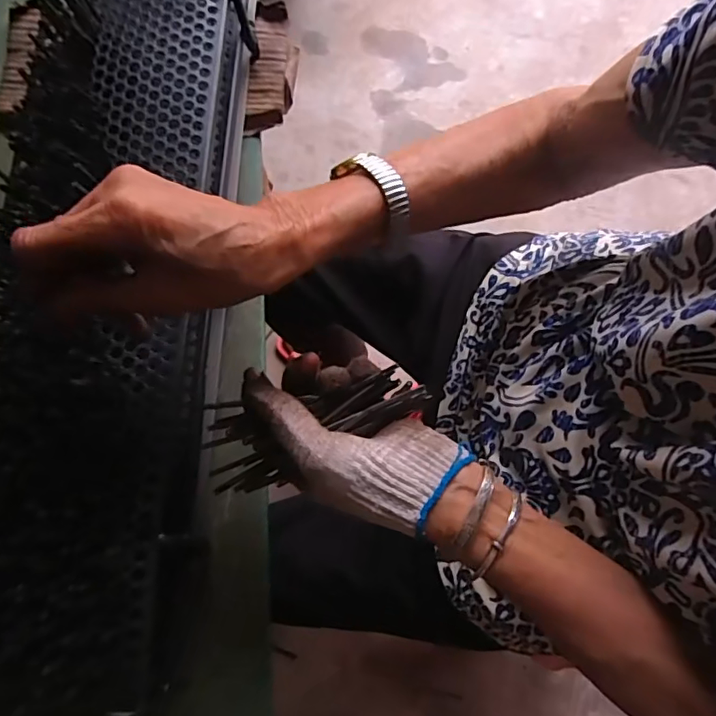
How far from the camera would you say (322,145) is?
1.196 meters

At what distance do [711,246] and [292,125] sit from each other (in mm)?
1108

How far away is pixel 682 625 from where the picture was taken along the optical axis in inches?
10.47

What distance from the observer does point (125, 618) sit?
0.312 meters

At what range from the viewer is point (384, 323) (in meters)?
0.549

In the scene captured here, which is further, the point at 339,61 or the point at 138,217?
the point at 339,61

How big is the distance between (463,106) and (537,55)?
0.220m

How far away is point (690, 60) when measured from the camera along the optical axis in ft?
0.792

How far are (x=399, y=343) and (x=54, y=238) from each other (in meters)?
0.358

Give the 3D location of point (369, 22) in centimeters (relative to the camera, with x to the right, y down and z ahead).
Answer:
(3.1, -80.5, 131.1)

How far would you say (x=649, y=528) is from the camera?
27.6cm

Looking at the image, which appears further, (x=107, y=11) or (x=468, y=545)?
(x=107, y=11)

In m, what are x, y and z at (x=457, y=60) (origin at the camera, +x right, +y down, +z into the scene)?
(0.237, -0.699, 1.271)

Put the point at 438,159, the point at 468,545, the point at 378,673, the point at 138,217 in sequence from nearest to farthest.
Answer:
the point at 138,217 → the point at 468,545 → the point at 438,159 → the point at 378,673

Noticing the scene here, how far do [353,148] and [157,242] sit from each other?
1032 mm

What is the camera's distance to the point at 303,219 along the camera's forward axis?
0.967ft

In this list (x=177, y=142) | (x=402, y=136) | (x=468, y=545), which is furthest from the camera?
(x=402, y=136)

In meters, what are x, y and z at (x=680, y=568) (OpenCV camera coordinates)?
(0.158, 0.103, 0.247)

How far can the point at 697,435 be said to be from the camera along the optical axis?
26.3cm

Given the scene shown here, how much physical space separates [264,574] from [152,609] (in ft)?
0.309

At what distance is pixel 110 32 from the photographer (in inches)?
17.00

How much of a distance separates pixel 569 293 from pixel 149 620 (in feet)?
1.216

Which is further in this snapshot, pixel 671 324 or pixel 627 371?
pixel 627 371
